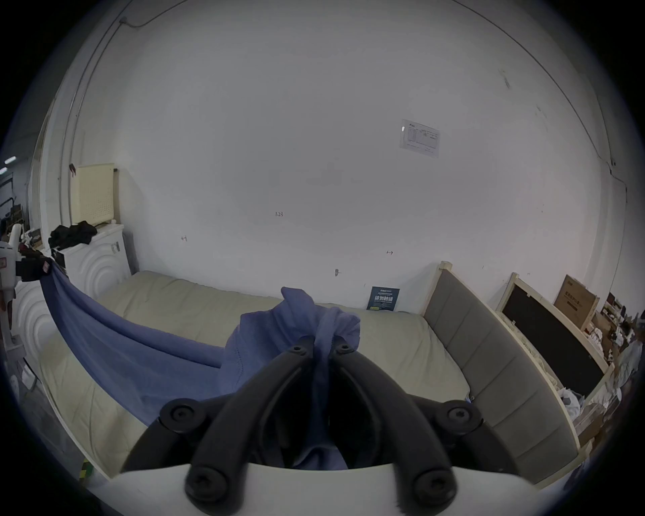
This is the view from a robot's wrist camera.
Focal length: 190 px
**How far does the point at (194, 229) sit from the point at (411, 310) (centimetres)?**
Approximately 146.3cm

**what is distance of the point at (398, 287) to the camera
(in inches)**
Approximately 42.4in

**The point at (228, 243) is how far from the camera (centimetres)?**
Approximately 100.9cm

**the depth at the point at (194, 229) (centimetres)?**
Approximately 98.4cm

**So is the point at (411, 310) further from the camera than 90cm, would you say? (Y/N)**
Y

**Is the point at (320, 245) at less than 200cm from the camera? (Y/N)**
Y

